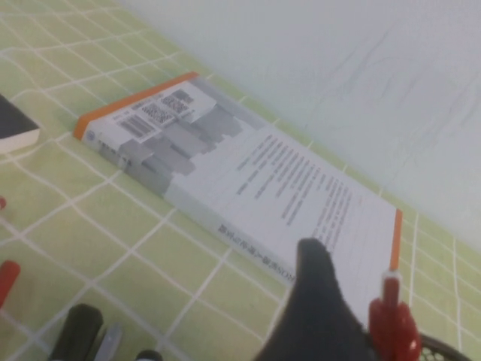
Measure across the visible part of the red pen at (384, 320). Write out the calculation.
Actual size ≈ 1.3 cm
Edges: (369, 326), (410, 313)
Size in the image = √((410 − 369)² + (326 − 313)²) = 43 px
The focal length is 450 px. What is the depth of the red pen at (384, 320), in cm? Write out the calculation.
Distance = focal length × actual size / size in the image = 450 × 1.3 / 43 = 13.6 cm
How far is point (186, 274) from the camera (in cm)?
28.2
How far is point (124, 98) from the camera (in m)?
0.38
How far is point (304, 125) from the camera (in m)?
0.55
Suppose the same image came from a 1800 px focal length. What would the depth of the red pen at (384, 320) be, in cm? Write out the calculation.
Distance = focal length × actual size / size in the image = 1800 × 1.3 / 43 = 54.4 cm
